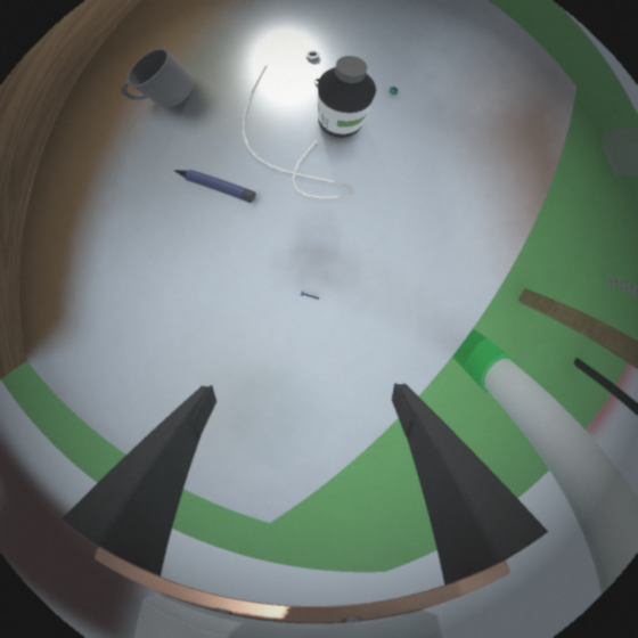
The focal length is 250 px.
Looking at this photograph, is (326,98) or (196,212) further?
(196,212)

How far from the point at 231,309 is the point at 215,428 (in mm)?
272

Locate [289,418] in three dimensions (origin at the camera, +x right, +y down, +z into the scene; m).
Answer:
(-0.054, 0.187, 0.433)

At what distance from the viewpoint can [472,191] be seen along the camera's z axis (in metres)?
0.297

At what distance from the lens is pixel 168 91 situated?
200 mm

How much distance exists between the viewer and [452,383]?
1301mm

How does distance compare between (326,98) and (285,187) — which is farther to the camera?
(285,187)

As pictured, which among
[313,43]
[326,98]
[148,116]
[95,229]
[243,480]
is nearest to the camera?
[326,98]

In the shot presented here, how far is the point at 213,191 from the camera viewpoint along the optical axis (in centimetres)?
30.1

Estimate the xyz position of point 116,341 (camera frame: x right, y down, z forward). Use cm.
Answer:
(-41.2, 4.5, 38.1)

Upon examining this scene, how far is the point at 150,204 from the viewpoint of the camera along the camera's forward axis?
0.300 metres

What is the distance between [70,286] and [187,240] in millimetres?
352

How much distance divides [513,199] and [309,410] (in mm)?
529

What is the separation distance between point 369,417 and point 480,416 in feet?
5.054

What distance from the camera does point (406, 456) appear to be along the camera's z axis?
1.516 m

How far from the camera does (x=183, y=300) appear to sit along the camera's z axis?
0.355 m

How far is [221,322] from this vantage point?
36.8cm
